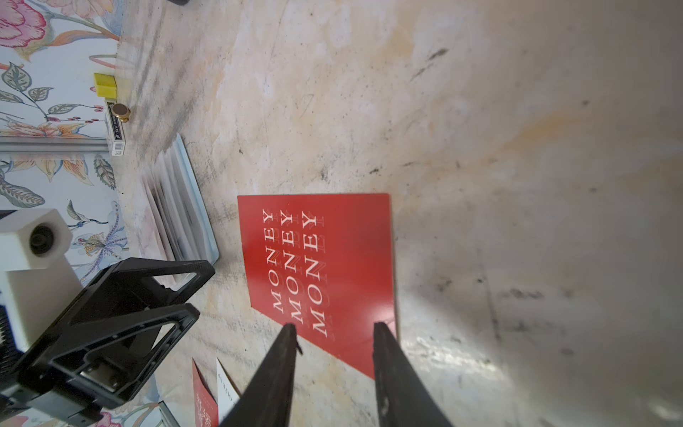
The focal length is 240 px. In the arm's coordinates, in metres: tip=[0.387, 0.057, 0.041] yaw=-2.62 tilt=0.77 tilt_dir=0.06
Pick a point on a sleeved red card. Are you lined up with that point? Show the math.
Sleeved red card: at (316, 241)
Going straight down, the gripper lands at: (377, 306)
Gap right in the image ≈ -0.043 m
Gap up in the image ≈ 0.024 m
Image right, in the arm's axes = (cos(yaw), sin(yaw)) = (cos(-2.62), sin(-2.62)) = (-0.867, -0.498)
Image up, in the arm's axes = (-sin(yaw), cos(yaw)) = (0.498, -0.867)
Move = gap right × image right + gap up × image up = -0.043 × (-0.867, -0.498) + 0.024 × (0.498, -0.867) = (0.049, 0.001) m
Target = tip + move = (0.387, 0.057) + (0.049, 0.001) = (0.436, 0.058) m
Length of the move = √(0.049² + 0.001²) = 0.049 m
Lined up (within 0.02 m)? 0.049 ≥ 0.02, so no
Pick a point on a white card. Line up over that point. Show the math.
White card: at (228, 396)
Going straight down, the gripper lands at: (377, 306)
Gap right in the image ≈ -0.193 m
Gap up in the image ≈ -0.179 m
Image right, in the arm's axes = (cos(yaw), sin(yaw)) = (cos(-2.62), sin(-2.62)) = (-0.867, -0.498)
Image up, in the arm's axes = (-sin(yaw), cos(yaw)) = (0.498, -0.867)
Move = gap right × image right + gap up × image up = -0.193 × (-0.867, -0.498) + (-0.179) × (0.498, -0.867) = (0.078, 0.251) m
Target = tip + move = (0.387, 0.057) + (0.078, 0.251) = (0.465, 0.308) m
Length of the move = √(0.078² + 0.251²) = 0.263 m
Lined up before the move (within 0.02 m)? 0.263 ≥ 0.02, so no
